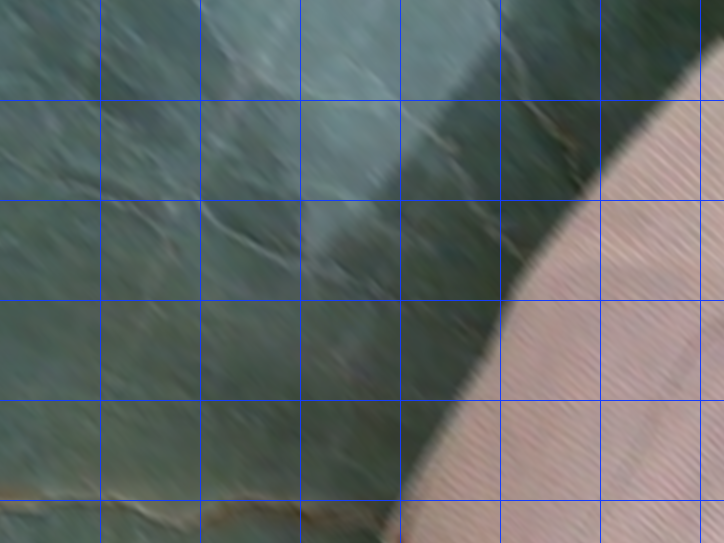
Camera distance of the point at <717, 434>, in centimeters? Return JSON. {"result_cm": 11.9}
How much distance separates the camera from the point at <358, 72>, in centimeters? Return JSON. {"result_cm": 10.5}
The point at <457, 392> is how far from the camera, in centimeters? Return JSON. {"result_cm": 11.7}
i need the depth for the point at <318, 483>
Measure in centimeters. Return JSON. {"result_cm": 11.4}
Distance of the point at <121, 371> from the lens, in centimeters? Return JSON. {"result_cm": 10.6}
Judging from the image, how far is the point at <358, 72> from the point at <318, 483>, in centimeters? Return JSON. {"result_cm": 4.5}
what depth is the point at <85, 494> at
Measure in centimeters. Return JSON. {"result_cm": 10.7}
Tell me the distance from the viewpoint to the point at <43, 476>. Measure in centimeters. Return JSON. {"result_cm": 10.6}
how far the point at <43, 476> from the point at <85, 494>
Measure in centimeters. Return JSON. {"result_cm": 0.5}
